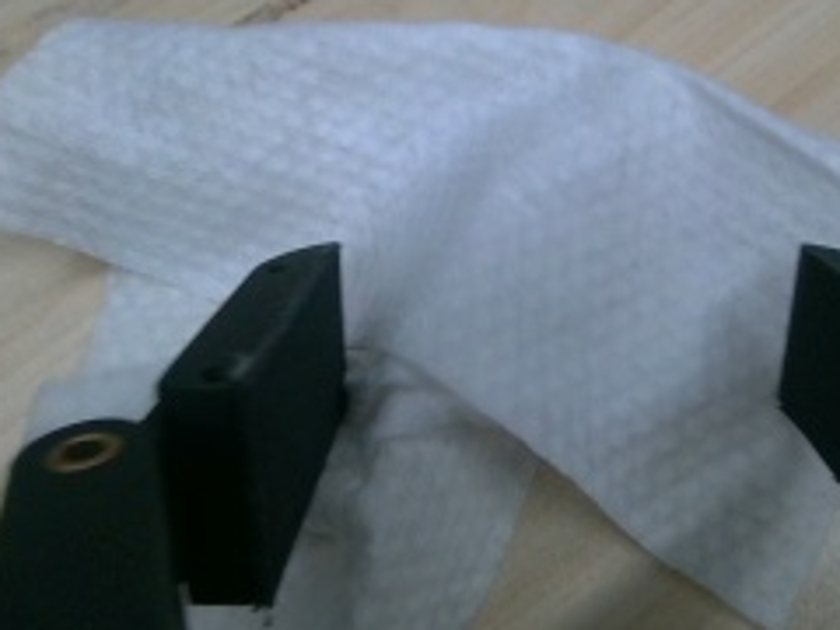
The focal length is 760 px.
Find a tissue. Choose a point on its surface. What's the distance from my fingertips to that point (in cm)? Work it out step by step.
Where the fingertips would meet: pixel (565, 295), depth ≈ 11.4 cm
Tissue: pixel (512, 281), depth ≈ 10.7 cm
Ahead = object depth - fingertip depth = 10.7 - 11.4 = -0.7 cm
Right of the fingertips ≈ -0.8 cm
Down from the fingertips ≈ -0.2 cm
Distance = √(ahead² + right² + down²) = √((-0.7)² + (-0.8)² + (-0.2)²) = 1.1 cm
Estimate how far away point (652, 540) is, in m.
0.101
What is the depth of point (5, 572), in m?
0.050
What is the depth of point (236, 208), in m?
0.101
